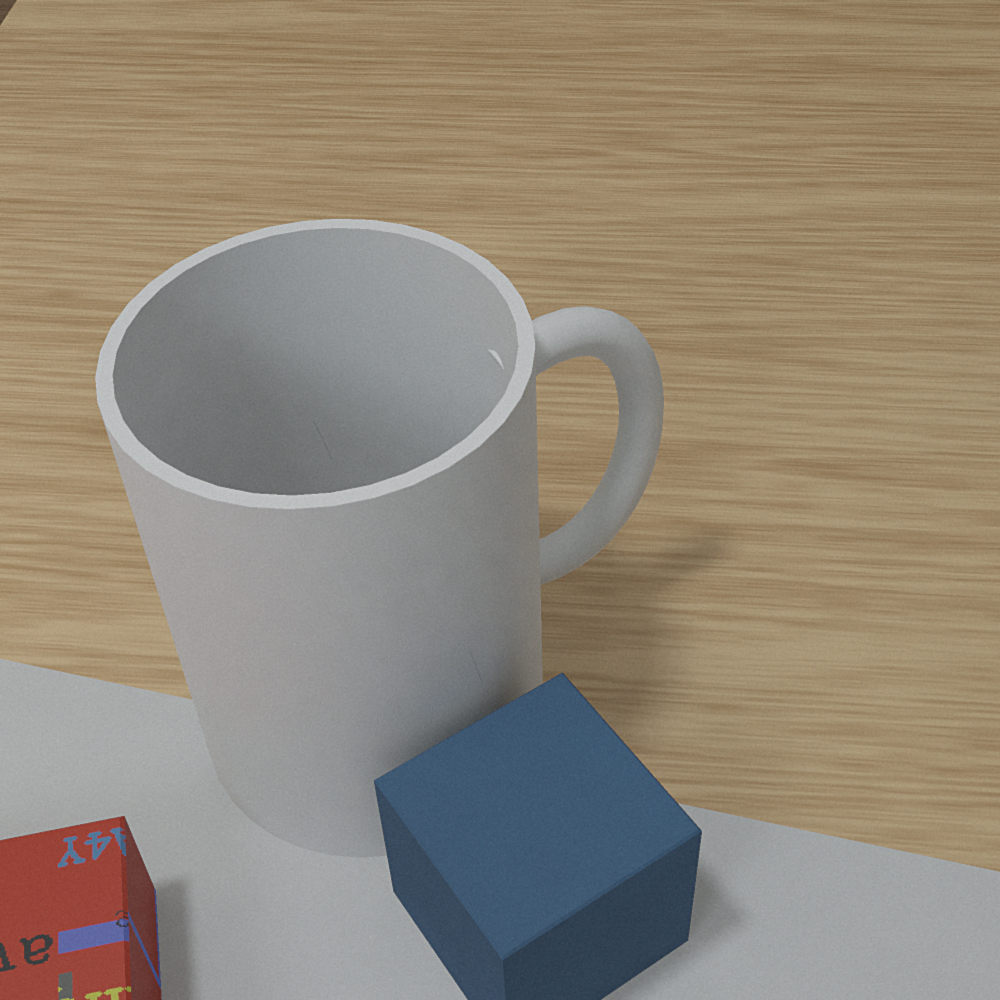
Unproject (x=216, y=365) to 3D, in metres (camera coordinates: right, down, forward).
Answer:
(-0.058, -0.027, 0.299)

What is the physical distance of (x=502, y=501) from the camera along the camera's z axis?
10.24 inches

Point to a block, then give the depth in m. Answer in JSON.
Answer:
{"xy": [539, 852], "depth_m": 0.265}

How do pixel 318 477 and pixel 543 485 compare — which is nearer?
pixel 318 477

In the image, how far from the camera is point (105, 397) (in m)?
0.255

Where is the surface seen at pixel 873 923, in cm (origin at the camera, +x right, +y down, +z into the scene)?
(7.7, 8.7, 30.1)

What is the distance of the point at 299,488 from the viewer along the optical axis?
33.6cm

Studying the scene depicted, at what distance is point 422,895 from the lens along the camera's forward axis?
11.24 inches

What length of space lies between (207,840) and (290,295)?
120mm

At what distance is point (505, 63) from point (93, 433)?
225 millimetres

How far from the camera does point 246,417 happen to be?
31.3cm

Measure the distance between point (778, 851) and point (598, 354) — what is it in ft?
0.372

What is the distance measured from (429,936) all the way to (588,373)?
0.180 metres

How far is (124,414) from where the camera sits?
0.266 meters

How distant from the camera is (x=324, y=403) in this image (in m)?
0.320

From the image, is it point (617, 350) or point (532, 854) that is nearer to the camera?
point (532, 854)

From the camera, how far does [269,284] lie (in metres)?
0.294

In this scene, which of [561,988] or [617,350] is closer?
[561,988]
